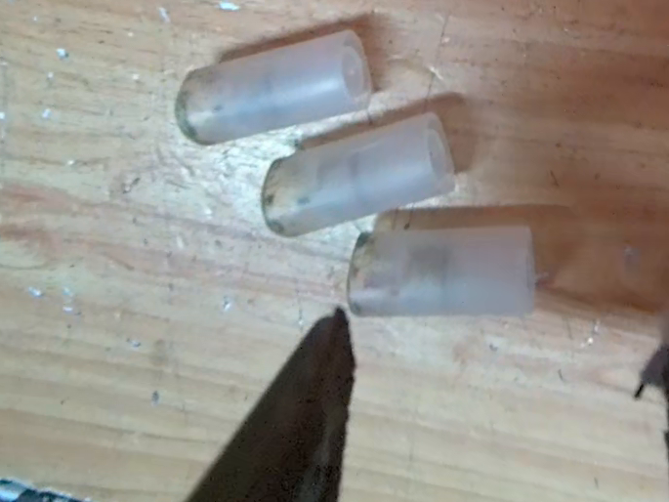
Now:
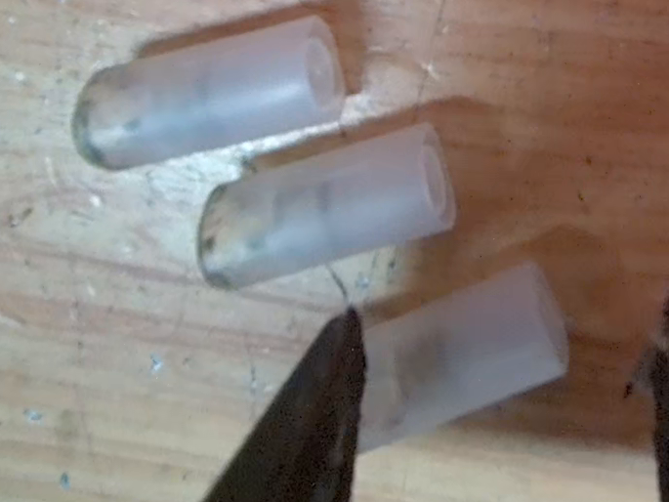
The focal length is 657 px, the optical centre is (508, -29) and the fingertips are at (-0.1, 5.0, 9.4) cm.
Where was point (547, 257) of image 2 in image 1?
[526, 222]
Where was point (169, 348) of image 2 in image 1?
[237, 291]
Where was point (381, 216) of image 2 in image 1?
[397, 185]
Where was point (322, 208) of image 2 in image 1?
[353, 175]
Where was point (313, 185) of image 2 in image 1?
[345, 157]
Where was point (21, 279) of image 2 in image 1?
[129, 234]
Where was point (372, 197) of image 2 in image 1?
[390, 170]
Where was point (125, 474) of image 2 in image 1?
[201, 393]
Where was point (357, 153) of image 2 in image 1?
[380, 135]
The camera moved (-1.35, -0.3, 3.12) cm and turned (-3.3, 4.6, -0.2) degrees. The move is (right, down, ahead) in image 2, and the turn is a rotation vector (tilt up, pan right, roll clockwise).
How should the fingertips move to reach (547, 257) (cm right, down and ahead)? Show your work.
Match in image 1: (526, 222)
Lens distortion: small
Without the rotation = (526, 222) rotated by (3.3, -4.6, 0.2) degrees = (473, 180)
Disparity in y = 180 − 257 = -77 px
Pixels from centre = 180 − (-29) = 209 px
Depth = (focal length × move down − pixels from centre × move ahead) ÷ disparity = (657 × (-0.3) − 209 × 3.12) ÷ (-77) = (-197.1 − 652.08) ÷ (-77) = -849.18 ÷ (-77) = 11.0 cm
Right of the camera ≈ 0.6 cm
Down from the camera ≈ 4.5 cm
Offset = (right, down, depth) − fingertips = (0.6, 4.5, 11.0) − (-0.1, 5.0, 9.4) = (0.7, -0.5, 1.6) cm
Would the fingertips close on that exact spot? no
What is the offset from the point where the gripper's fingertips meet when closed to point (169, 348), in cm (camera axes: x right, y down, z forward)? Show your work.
Match in image 1: (237, 291)
Lens distortion: small
Without the rotation = (237, 291) rotated by (3.3, -4.6, 0.2) degrees = (180, 255)
Disparity in y = 255 − 348 = -93 px
Pixels from centre = 255 − (-29) = 284 px
Depth = (focal length × move down − pixels from centre × move ahead) ÷ disparity = (657 × (-0.3) − 284 × 3.12) ÷ (-93) = (-197.1 − 886.08) ÷ (-93) = -1083.18 ÷ (-93) = 11.6 cm
Right of the camera ≈ -6.0 cm
Down from the camera ≈ 6.2 cm
Offset = (right, down, depth) − fingertips = (-6.0, 6.2, 11.6) − (-0.1, 5.0, 9.4) = (-5.9, 1.2, 2.2) cm
Would the fingertips close on that exact spot? no
